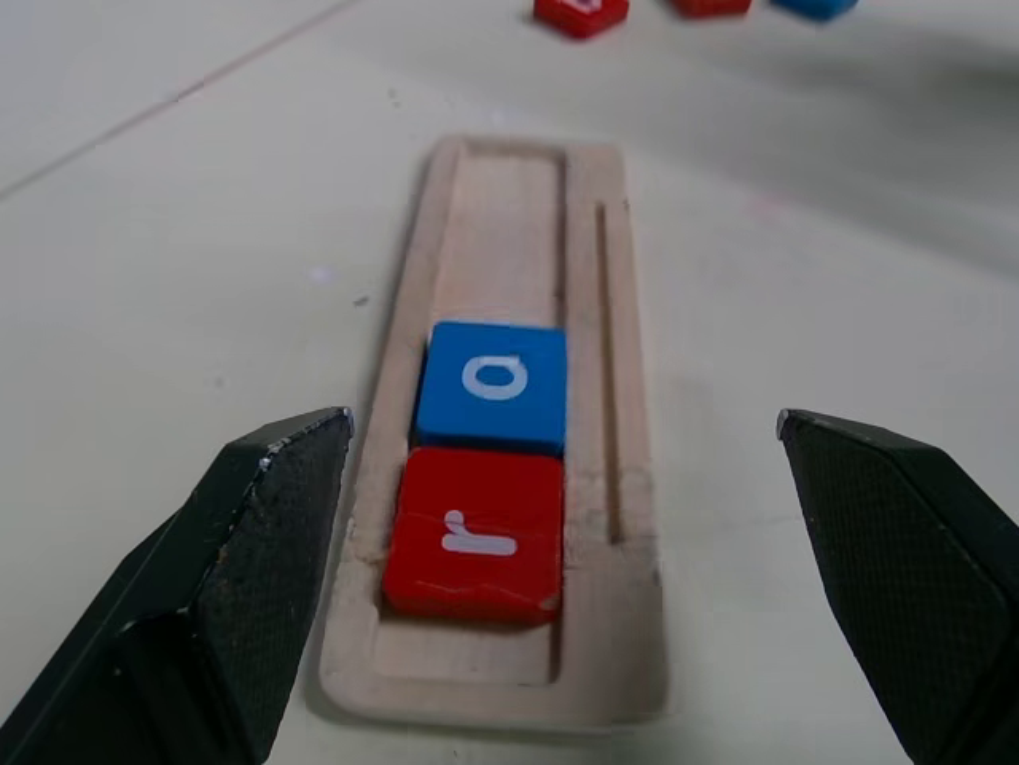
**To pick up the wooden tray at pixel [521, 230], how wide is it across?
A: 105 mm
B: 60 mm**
B

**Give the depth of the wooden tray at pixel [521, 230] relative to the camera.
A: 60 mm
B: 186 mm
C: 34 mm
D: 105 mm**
B

